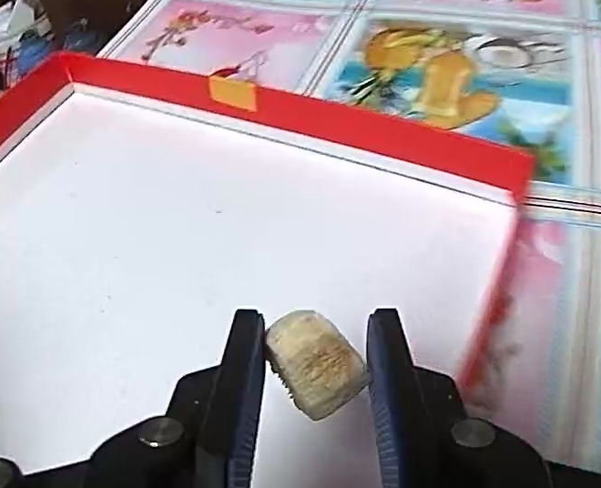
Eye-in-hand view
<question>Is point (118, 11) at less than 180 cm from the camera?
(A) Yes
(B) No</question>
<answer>A</answer>
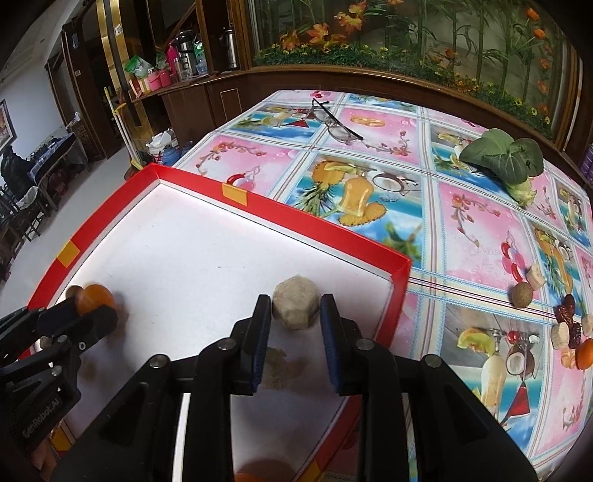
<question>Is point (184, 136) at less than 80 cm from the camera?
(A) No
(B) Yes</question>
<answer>A</answer>
